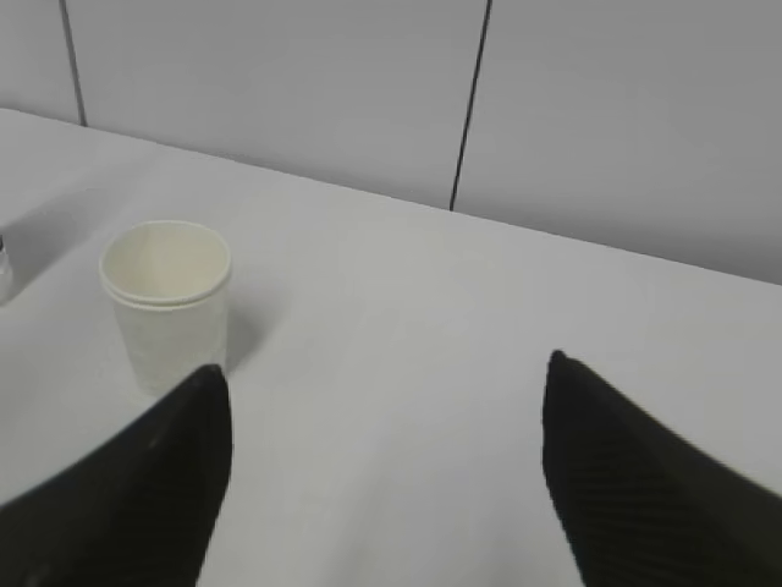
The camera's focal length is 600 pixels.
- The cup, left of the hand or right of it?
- left
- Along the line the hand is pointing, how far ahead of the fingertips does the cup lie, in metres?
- approximately 0.166 meters
